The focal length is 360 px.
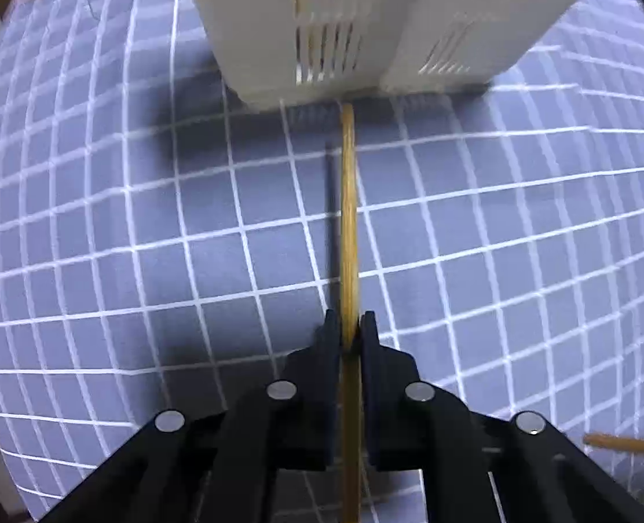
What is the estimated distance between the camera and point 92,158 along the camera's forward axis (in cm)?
14.8

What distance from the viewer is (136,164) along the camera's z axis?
0.488ft

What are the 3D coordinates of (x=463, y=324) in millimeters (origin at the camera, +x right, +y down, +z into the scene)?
(63, 29, 150)

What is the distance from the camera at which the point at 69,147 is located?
148 mm

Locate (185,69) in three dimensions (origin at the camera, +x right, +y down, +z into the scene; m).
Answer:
(-0.071, -0.095, 0.151)

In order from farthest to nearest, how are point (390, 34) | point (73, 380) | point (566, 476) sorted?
1. point (73, 380)
2. point (390, 34)
3. point (566, 476)

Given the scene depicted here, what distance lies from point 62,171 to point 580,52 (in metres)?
0.326

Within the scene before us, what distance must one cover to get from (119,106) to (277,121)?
0.283 ft

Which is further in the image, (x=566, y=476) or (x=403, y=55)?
(x=403, y=55)

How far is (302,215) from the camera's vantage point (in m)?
0.150

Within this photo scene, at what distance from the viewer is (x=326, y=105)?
0.153 m

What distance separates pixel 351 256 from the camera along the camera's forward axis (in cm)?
13.1

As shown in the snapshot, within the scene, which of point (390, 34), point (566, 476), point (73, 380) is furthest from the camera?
point (73, 380)

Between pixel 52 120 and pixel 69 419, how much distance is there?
16.3cm

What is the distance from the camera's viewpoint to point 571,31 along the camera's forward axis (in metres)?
0.162

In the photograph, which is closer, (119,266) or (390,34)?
(390,34)

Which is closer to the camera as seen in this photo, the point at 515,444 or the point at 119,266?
the point at 515,444

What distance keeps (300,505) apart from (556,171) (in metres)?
0.216

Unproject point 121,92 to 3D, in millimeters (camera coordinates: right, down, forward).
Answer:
(-107, -85, 150)

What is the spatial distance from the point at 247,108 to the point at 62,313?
13.8 cm

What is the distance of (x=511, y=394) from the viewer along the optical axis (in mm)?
150

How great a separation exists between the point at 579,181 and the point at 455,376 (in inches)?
4.97

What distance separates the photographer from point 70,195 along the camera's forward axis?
147 millimetres
